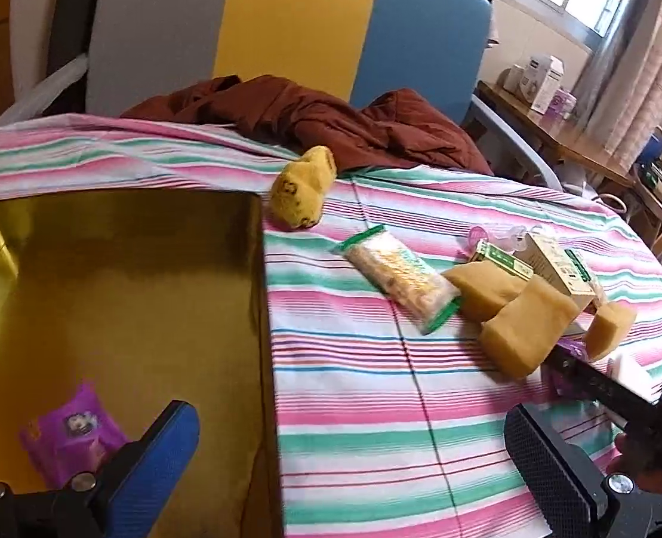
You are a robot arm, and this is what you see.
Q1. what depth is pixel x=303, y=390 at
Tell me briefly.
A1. Around 23 cm.

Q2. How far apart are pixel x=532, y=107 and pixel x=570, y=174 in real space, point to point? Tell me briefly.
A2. Estimated: 30 cm.

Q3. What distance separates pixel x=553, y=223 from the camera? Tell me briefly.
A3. Roughly 52 cm from the viewpoint.

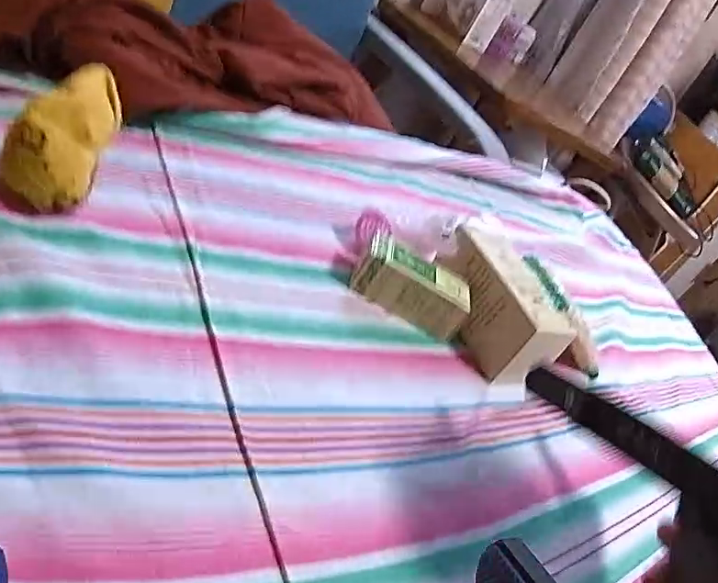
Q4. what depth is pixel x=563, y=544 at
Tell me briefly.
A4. Around 27 cm.

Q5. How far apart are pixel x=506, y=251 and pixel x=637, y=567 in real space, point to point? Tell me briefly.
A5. Estimated: 23 cm.

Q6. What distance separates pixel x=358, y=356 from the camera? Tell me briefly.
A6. Roughly 30 cm from the viewpoint.

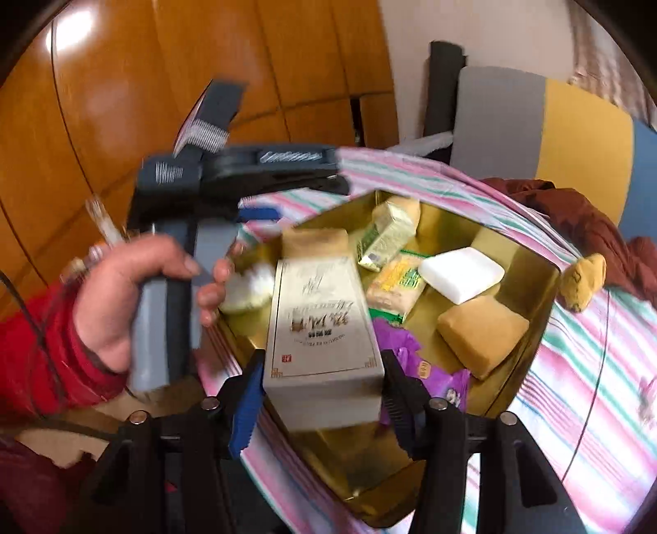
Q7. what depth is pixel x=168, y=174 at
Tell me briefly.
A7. Around 11 cm.

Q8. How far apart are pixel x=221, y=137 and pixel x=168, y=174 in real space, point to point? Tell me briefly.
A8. Estimated: 4 cm.

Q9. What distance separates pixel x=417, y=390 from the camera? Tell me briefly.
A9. Roughly 9 cm from the viewpoint.

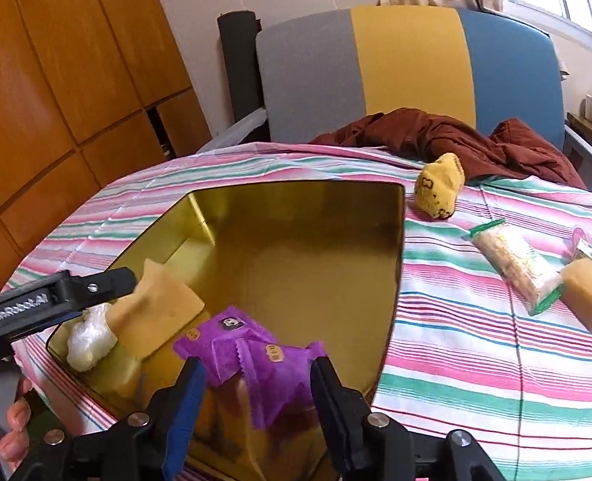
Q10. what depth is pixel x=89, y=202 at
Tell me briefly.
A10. Around 70 cm.

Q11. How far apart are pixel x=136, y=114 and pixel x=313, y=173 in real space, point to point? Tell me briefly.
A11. Estimated: 99 cm.

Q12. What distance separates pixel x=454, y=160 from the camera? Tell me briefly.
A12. Roughly 29 cm from the viewpoint.

